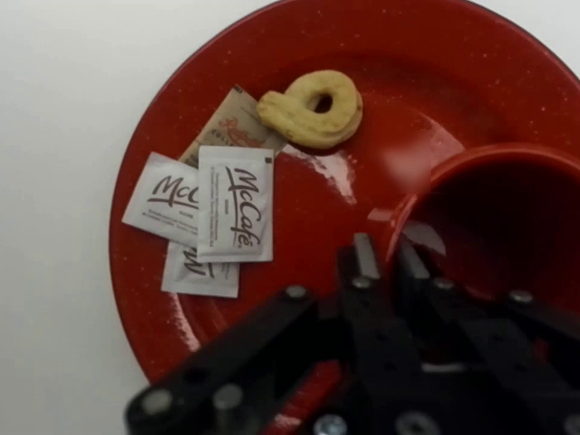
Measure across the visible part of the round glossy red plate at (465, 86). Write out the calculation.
Physical span ≈ 24.4 cm
Opposite edges: (110, 228), (566, 67)
Span in pixels = √((566 − 110)² + (228 − 67)²) = 484 px
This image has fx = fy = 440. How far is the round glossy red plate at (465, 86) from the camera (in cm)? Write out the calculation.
Distance from the camera = focal length × physical span / span in pixels = 440 × 24.4 / 484 = 22.2 cm
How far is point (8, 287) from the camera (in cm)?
28.3
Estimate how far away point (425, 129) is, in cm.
24.1
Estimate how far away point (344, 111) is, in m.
0.23
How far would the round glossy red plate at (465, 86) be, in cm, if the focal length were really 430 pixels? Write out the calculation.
Distance from the camera = focal length × physical span / span in pixels = 430 × 24.4 / 484 = 21.7 cm
